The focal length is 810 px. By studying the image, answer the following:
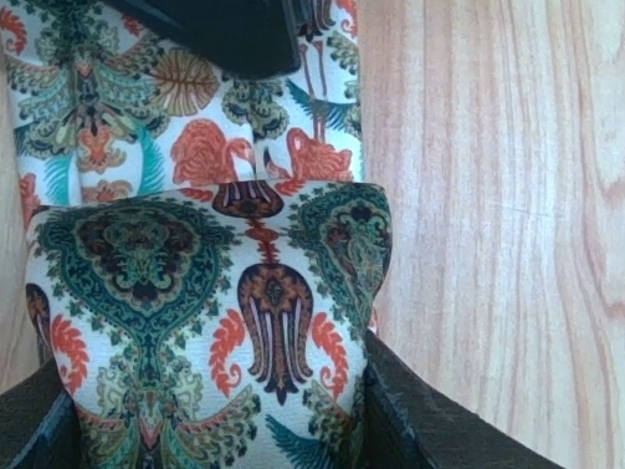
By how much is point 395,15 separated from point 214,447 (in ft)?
0.345

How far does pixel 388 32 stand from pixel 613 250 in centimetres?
6.5

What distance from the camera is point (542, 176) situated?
17.3 cm

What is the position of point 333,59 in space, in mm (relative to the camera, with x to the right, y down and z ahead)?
(4, -35, 164)

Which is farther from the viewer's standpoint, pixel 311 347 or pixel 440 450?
pixel 311 347

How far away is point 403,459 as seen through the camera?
0.097 meters

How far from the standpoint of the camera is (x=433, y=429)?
97 millimetres

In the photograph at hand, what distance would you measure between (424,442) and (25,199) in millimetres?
98

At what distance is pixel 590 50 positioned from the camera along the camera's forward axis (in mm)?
179

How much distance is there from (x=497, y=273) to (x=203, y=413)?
0.081 meters

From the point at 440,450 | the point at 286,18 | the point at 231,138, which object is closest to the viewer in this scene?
the point at 440,450

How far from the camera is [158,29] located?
0.457 feet

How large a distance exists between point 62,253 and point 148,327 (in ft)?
0.058

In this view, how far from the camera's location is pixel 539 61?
17.7cm

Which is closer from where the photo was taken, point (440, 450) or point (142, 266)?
point (440, 450)

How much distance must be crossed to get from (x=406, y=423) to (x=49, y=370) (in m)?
0.050

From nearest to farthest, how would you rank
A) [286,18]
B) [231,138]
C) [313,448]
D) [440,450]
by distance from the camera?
[440,450] < [313,448] < [286,18] < [231,138]

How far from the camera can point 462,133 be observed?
0.566ft

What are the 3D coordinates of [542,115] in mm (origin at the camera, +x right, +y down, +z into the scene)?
(48, -25, 175)

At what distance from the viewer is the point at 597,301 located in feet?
0.559

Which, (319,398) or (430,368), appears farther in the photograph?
(430,368)

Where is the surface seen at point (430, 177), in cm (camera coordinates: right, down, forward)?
(2.4, -1.2, 17.0)

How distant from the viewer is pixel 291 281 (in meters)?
0.114
